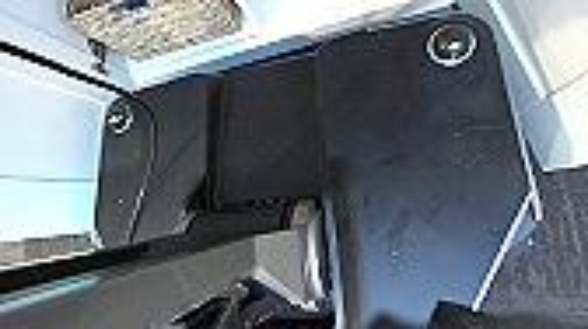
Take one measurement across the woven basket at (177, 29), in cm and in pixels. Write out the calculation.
True size ≈ 31.9 cm
Edge pixels: (78, 29), (236, 29)
Apparent size = 236 − 78 = 158 px
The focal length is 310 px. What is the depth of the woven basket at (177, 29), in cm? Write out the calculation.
Depth = focal length × true size / apparent size = 310 × 31.9 / 158 = 62.6 cm
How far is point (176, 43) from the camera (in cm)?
70.9
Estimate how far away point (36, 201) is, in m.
0.536
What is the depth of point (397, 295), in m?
0.352
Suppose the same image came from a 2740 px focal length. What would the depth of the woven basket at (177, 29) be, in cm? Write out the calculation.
Depth = focal length × true size / apparent size = 2740 × 31.9 / 158 = 553.2 cm
